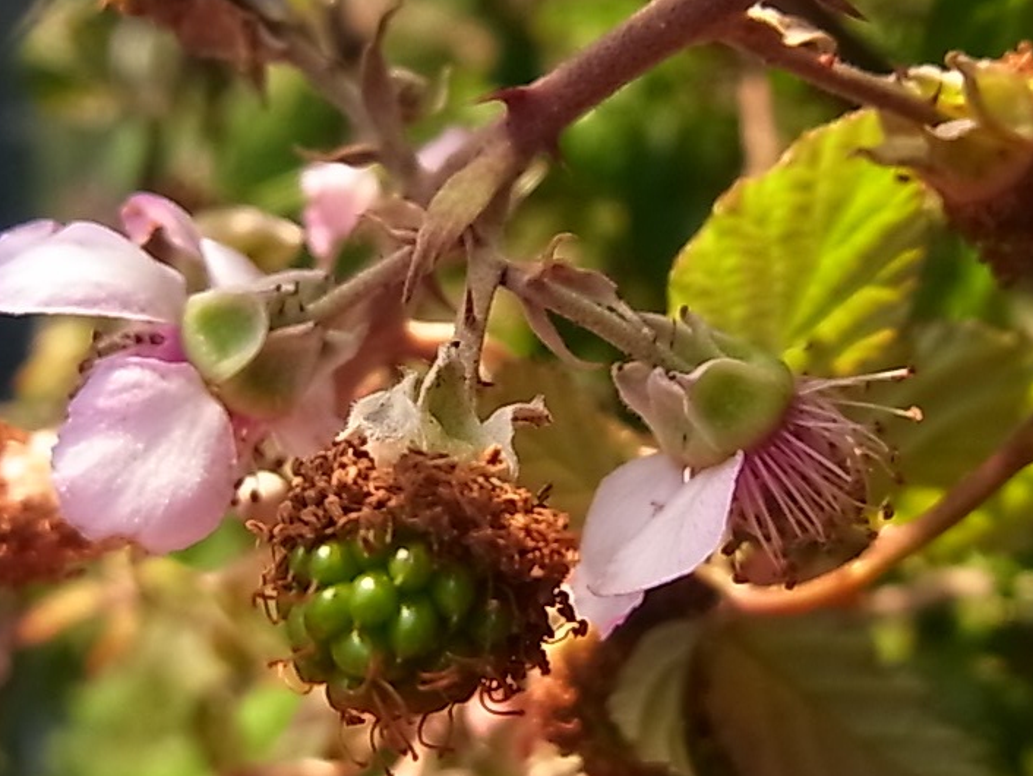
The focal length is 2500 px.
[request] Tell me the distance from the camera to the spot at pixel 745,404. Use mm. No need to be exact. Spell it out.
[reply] One hundred twenty millimetres.
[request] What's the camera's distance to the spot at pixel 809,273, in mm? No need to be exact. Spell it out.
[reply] One hundred forty millimetres.
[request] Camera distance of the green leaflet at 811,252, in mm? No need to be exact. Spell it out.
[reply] One hundred forty millimetres.
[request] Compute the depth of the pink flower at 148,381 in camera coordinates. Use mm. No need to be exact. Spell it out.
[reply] One hundred twenty-two millimetres.
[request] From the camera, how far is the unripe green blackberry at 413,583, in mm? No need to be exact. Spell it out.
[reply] One hundred twelve millimetres.
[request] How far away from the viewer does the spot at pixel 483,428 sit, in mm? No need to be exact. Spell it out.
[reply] One hundred sixteen millimetres.
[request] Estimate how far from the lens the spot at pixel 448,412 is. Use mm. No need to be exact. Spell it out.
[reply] One hundred fifteen millimetres.
